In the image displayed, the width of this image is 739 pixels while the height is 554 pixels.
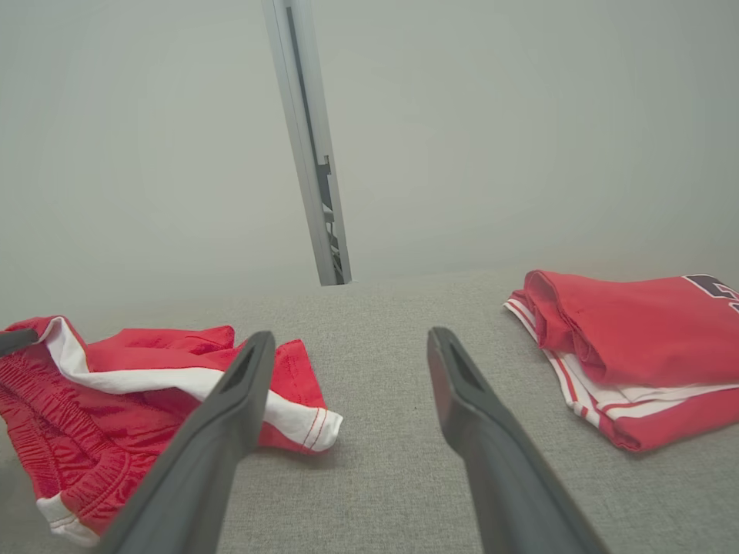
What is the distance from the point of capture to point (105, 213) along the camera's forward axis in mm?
749

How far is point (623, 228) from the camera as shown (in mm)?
771

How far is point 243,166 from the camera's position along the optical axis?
2.354 feet

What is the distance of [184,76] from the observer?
651 millimetres

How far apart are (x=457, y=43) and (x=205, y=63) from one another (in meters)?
0.43

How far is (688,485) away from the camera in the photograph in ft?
0.69

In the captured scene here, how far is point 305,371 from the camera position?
0.31 meters

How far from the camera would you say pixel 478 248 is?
0.79 metres

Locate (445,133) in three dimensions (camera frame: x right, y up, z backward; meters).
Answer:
(0.135, 0.257, -0.697)

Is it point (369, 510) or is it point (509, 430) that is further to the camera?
point (369, 510)

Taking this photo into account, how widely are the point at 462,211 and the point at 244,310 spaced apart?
18.73 inches

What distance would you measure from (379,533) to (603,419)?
5.97 inches

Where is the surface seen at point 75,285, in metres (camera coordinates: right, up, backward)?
(-0.666, -0.021, -0.819)

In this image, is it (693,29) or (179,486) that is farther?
(693,29)

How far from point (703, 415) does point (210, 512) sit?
0.29 m

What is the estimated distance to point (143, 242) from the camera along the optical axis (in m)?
0.78

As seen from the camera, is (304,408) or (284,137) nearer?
(304,408)

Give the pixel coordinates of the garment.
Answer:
(147,362)
